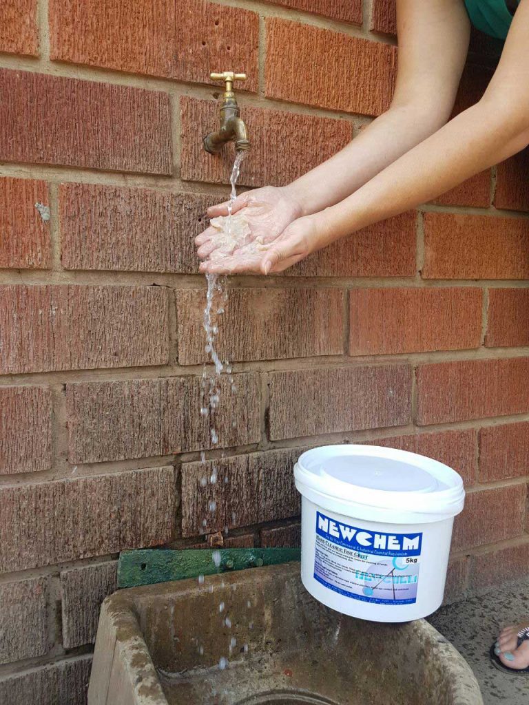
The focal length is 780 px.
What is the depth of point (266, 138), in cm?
100.8
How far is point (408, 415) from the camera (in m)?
1.147
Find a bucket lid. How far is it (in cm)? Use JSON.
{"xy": [379, 482], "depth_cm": 90.3}
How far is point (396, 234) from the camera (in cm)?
111.0
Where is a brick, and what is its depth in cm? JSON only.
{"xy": [158, 417], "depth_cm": 97.7}
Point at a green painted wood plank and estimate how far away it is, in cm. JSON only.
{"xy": [194, 562], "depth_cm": 100.3}
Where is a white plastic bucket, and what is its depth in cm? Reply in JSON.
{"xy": [376, 530], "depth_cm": 85.9}
